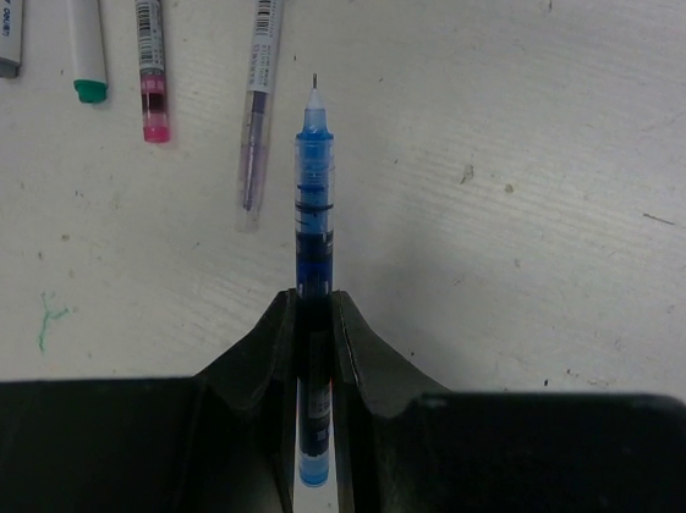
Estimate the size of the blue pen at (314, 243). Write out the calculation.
Actual size ≈ 14.1 cm
Opposite edges: (314, 77), (314, 485)
Size in pixels = 485 - 77 = 408 px
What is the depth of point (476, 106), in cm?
17.3
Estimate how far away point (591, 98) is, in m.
0.165
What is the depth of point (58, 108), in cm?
21.3
